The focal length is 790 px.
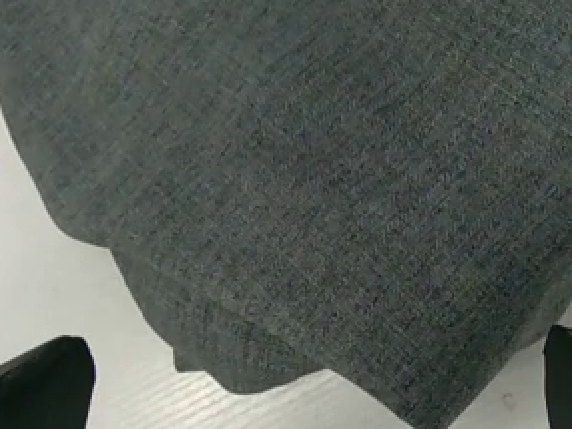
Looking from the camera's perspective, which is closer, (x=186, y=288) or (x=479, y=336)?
(x=479, y=336)

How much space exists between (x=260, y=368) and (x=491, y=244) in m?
0.081

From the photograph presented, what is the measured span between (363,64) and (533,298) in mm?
89

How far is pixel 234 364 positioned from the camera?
0.248 m

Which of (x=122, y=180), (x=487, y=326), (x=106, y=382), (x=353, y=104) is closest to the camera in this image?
(x=487, y=326)

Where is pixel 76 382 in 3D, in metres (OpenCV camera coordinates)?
(-0.038, 0.030, 0.144)

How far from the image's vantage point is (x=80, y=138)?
11.37 inches

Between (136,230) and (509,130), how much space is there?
124mm

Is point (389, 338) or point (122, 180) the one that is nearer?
point (389, 338)

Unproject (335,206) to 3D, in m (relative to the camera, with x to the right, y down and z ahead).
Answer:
(0.015, -0.002, 0.242)

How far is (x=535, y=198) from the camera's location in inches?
8.78

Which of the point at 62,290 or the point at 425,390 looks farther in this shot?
the point at 62,290

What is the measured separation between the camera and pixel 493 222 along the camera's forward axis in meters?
0.225

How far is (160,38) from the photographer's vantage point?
0.280 m

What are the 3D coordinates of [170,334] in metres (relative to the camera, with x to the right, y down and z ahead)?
(-0.038, 0.039, 0.261)

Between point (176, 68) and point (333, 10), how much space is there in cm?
5.8

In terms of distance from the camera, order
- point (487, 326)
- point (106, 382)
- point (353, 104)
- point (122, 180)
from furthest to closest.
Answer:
point (106, 382)
point (122, 180)
point (353, 104)
point (487, 326)

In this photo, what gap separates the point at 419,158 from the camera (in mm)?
236

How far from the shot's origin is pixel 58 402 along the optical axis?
0.446 feet

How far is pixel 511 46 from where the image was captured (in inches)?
9.10

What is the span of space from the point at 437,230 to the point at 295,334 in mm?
53

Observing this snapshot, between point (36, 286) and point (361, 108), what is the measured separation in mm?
154

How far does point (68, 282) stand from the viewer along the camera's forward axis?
31.1cm
